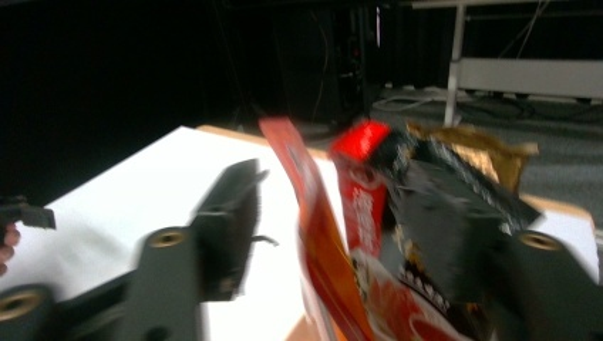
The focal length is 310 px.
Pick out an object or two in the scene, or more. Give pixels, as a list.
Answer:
- tan-and-dark wrapper [475, 159]

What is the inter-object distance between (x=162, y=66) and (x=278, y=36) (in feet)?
1.835

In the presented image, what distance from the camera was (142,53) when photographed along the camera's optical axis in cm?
132.2

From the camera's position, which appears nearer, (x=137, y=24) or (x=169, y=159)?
(x=169, y=159)

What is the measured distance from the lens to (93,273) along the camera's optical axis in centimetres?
42.7

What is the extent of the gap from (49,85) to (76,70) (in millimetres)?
106

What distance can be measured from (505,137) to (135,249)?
5.717ft

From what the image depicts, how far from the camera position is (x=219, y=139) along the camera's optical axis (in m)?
0.694

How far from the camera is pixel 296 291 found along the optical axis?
351 mm

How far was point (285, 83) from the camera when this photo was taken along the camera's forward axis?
64.98 inches

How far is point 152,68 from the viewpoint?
137.7 cm

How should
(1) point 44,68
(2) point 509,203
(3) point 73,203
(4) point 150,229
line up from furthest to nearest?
(1) point 44,68, (3) point 73,203, (4) point 150,229, (2) point 509,203

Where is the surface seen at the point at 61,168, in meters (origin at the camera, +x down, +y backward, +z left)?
(-0.006, -1.138, 0.887)

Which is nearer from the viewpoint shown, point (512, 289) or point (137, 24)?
point (512, 289)

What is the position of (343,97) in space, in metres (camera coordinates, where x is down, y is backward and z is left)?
(-0.430, -1.830, -0.251)

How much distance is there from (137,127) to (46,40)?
0.440m

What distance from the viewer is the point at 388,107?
2.056 m

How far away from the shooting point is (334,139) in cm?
181.5
